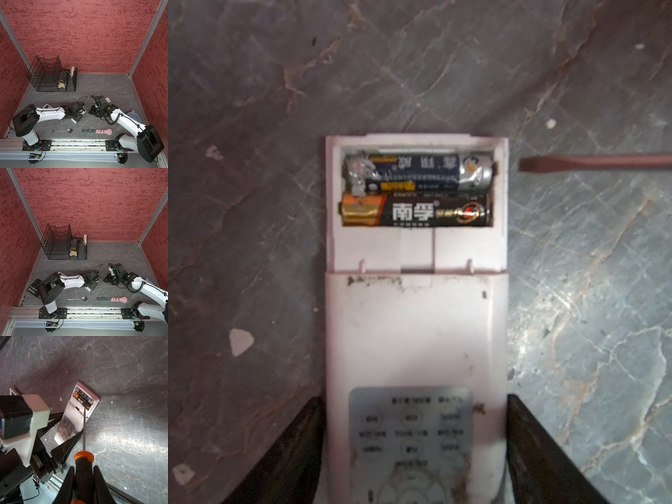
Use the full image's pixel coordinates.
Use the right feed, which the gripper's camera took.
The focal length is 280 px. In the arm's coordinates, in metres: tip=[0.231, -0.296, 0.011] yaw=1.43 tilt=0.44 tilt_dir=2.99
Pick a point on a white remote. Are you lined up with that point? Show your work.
White remote: at (415, 332)
Going straight down, the gripper lands at: (410, 414)
Gap right in the picture ≈ 0.001 m
Gap up in the picture ≈ 0.029 m
Picture right, in the arm's axes = (cos(yaw), sin(yaw)) = (cos(1.43), sin(1.43)) = (0.140, 0.990)
Picture up, in the arm's axes = (-sin(yaw), cos(yaw)) = (-0.990, 0.140)
Move = gap right × picture right + gap up × picture up = 0.001 × (0.140, 0.990) + 0.029 × (-0.990, 0.140) = (-0.029, 0.005) m
Target = tip + move = (0.231, -0.296) + (-0.029, 0.005) = (0.202, -0.291) m
Length of the move = √((-0.029)² + 0.005²) = 0.029 m
Lined up (within 0.02 m)? 0.029 ≥ 0.02, so no
